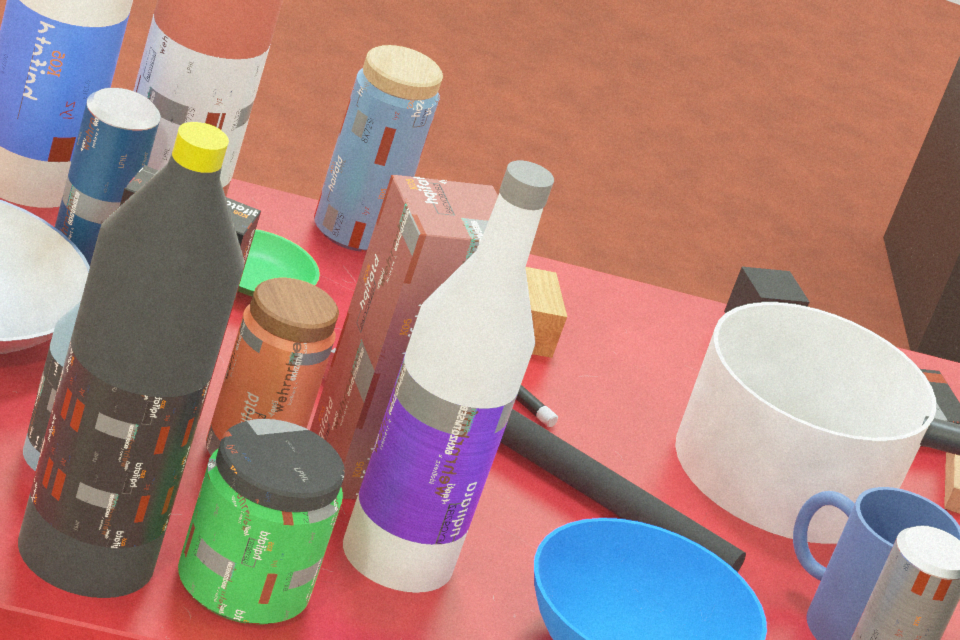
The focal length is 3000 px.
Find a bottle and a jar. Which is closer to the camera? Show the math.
Bottle: at (451, 402), depth ≈ 188.3 cm
Jar: at (377, 141), depth ≈ 225.3 cm
Compare the depths: 188.3 < 225.3
Answer: bottle
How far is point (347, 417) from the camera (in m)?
2.010
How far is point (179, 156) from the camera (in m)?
1.735
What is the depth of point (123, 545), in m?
1.843
